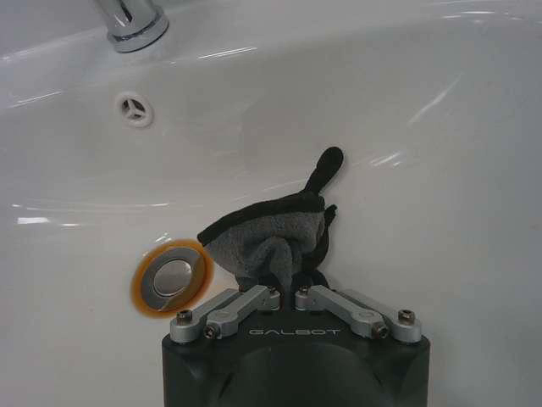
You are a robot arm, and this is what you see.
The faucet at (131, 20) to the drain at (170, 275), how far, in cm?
Around 20.1 cm, point to point.
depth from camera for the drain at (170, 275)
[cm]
27.8 cm, roughly.
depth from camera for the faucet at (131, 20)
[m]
I'd estimate 0.246 m.
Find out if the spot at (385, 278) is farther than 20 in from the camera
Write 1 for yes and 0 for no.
0
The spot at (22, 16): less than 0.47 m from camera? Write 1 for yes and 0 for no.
1
